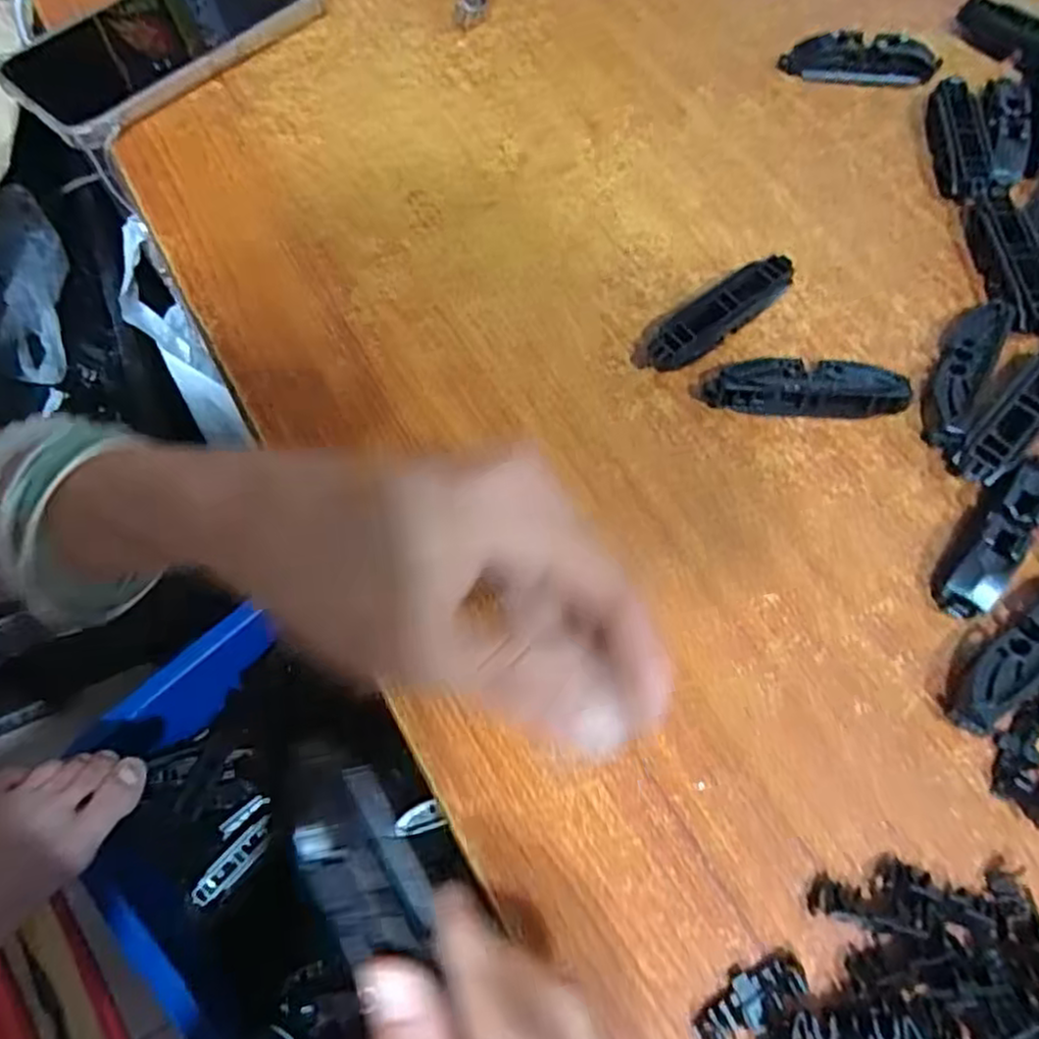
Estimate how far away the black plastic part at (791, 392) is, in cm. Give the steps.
Edges: (698, 385), (912, 393)
True size ~ 8.7 cm
Size in pixels = sqrt((912 - 698)**2 + (393 - 385)**2) = 214 px
Focal length ~ 710 px
Distance = focal length * true size / size in pixels = 710 * 8.7 / 214 = 28.9 cm
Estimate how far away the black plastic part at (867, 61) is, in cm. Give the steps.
Edges: (780, 55), (940, 66)
True size ~ 8.5 cm
Size in pixels = sqrt((940 - 780)**2 + (66 - 55)**2) = 160 px
Distance = focal length * true size / size in pixels = 710 * 8.5 / 160 = 37.7 cm
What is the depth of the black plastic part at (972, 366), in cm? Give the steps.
Edges: (991, 300), (930, 446)
True size ~ 6.5 cm
Size in pixels = sqrt((991 - 930)**2 + (446 - 300)**2) = 158 px
Distance = focal length * true size / size in pixels = 710 * 6.5 / 158 = 29.2 cm
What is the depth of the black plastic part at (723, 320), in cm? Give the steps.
Edges: (639, 365), (792, 263)
True size ~ 7.8 cm
Size in pixels = sqrt((792 - 639)**2 + (365 - 263)**2) = 184 px
Distance = focal length * true size / size in pixels = 710 * 7.8 / 184 = 30.1 cm
